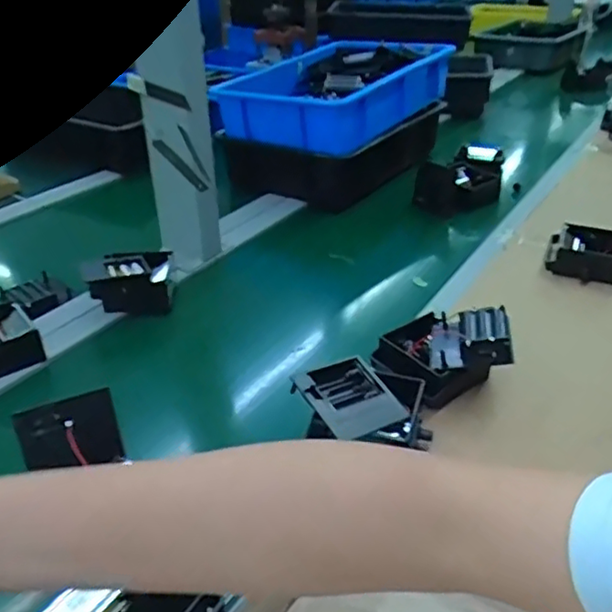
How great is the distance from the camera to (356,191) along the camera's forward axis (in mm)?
1037

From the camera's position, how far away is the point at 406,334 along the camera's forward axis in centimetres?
68.3

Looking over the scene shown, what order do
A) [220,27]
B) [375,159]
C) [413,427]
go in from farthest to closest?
[220,27] > [375,159] > [413,427]

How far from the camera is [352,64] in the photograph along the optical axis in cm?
119.8

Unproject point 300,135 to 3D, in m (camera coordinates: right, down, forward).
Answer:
(-0.010, -0.275, 1.016)

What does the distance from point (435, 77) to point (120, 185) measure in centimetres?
67.0

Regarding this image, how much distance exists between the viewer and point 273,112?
1.03 meters

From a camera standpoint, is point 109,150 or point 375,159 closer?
point 375,159

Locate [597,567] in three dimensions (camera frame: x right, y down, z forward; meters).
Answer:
(0.117, 0.105, 0.252)

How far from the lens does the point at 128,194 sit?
1315mm

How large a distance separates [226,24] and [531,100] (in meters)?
1.41

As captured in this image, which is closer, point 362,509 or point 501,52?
point 362,509

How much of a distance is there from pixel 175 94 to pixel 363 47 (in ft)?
1.93

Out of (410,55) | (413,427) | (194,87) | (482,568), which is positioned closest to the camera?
(482,568)

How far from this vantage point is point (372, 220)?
105.0 centimetres

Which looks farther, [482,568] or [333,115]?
[333,115]

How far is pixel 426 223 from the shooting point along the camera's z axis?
1.03 meters

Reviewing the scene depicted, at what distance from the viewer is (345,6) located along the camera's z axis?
6.941ft

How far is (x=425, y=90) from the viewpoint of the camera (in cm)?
118.7

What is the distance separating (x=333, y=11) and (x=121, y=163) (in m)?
1.17

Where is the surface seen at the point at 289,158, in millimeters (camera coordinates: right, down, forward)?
(-28, -243, 1038)

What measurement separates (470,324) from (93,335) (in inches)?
17.14

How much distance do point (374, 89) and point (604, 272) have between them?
471 mm
